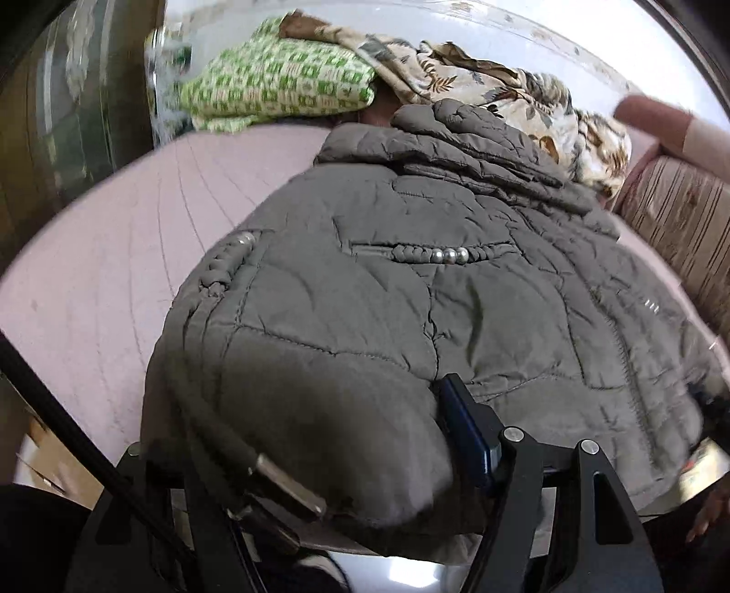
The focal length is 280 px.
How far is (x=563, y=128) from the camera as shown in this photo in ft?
1.702

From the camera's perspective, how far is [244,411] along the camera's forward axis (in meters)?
0.075

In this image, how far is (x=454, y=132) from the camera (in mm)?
356

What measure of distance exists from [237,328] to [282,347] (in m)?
0.018

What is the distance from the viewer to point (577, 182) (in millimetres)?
549

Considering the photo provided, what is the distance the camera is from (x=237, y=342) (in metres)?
0.087

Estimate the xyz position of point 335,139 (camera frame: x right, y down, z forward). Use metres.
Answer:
(-0.037, -0.214, 0.320)

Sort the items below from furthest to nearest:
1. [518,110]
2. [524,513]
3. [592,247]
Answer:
[518,110] → [592,247] → [524,513]

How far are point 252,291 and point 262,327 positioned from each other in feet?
0.071

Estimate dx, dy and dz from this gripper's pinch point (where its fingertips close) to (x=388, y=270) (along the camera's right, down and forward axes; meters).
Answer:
(0.014, -0.054, 0.027)

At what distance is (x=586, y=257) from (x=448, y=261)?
0.184 meters

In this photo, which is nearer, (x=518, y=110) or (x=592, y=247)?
(x=592, y=247)

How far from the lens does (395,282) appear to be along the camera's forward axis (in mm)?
150

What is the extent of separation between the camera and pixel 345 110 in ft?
1.816

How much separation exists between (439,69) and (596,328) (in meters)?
0.768

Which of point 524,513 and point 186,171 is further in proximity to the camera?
point 186,171

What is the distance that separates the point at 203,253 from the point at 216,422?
17.3 centimetres

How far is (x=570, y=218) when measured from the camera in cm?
31.3

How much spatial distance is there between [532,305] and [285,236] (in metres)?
0.151

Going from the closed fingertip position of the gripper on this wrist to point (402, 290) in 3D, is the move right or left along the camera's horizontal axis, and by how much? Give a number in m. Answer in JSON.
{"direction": "right", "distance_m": 0.020}

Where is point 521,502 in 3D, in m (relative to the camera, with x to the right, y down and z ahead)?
(0.036, 0.045, 0.044)

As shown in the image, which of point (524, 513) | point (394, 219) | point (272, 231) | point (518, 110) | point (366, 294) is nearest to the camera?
point (524, 513)

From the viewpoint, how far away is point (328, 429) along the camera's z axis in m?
0.074

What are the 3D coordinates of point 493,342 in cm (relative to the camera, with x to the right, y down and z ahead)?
(6.3, 1.8, 12.5)

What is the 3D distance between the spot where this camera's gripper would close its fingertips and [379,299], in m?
0.038

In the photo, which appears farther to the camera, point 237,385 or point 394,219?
point 394,219

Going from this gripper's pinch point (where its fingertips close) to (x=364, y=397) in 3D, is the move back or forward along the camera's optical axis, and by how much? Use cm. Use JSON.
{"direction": "back", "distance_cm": 4.8}
